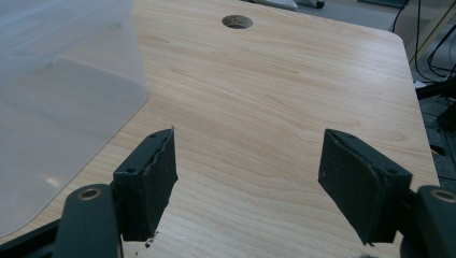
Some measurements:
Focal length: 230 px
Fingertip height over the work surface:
8 centimeters
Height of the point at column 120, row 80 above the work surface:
4 centimeters
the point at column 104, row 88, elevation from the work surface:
5 centimeters
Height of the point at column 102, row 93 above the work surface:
4 centimeters
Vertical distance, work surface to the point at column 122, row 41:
7 centimeters
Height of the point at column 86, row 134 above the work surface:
2 centimeters
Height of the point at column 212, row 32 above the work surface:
0 centimeters
